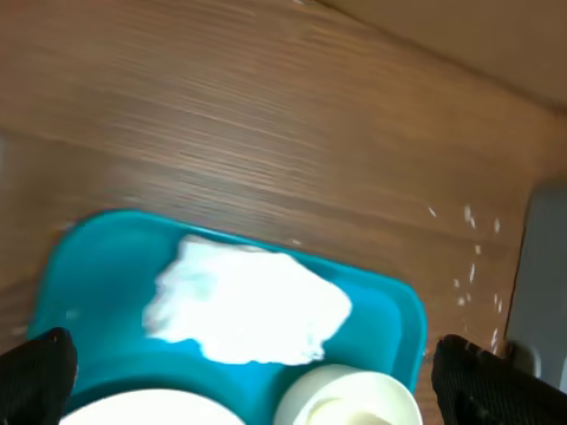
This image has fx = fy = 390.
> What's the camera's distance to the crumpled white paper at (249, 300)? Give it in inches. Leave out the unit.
10.8
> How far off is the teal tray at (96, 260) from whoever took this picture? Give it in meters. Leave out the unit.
0.249
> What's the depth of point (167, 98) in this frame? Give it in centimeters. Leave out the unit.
26.9
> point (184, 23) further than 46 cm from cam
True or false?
False
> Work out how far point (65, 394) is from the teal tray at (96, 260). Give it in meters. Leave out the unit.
0.177
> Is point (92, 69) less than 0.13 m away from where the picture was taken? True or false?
False
